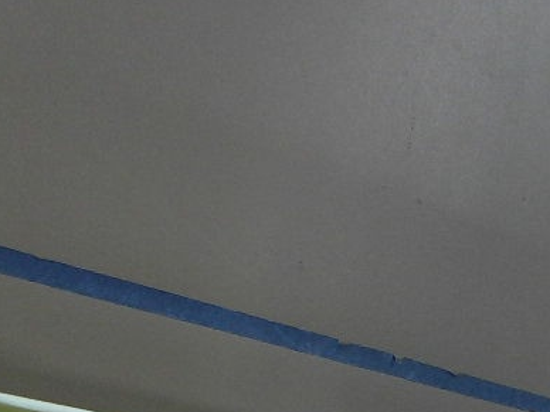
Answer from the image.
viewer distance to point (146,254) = 0.27 metres
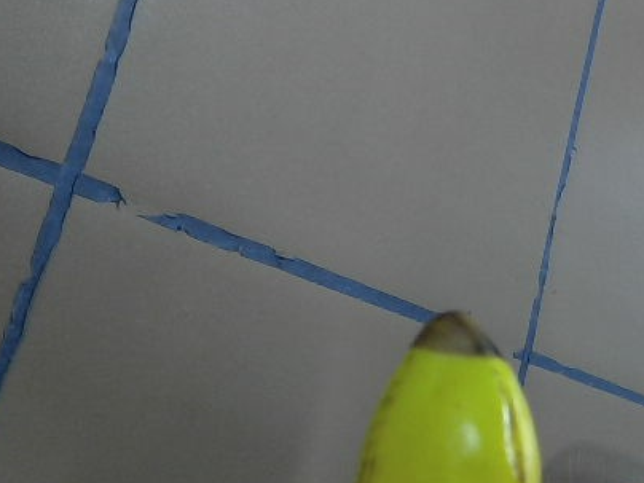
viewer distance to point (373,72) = 0.46 metres
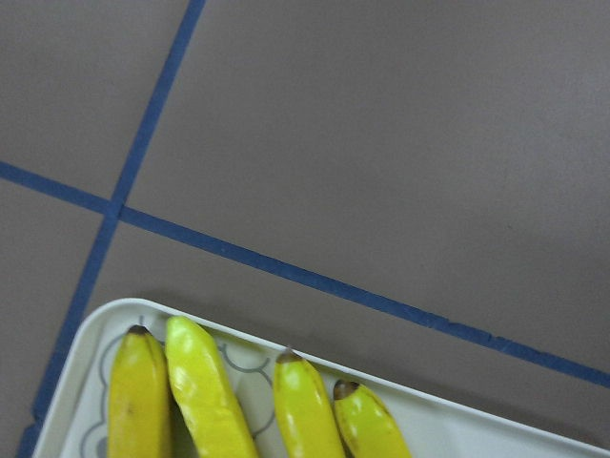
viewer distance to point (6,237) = 0.28 metres
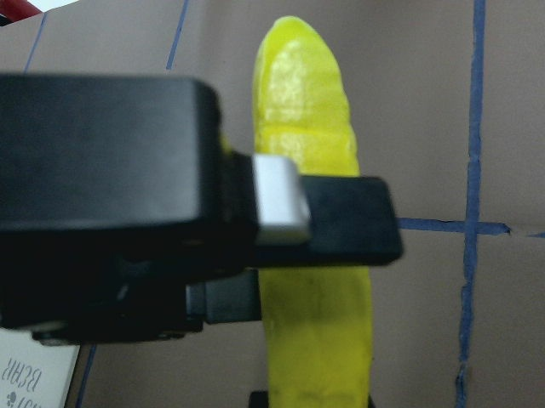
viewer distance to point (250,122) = 0.46 metres
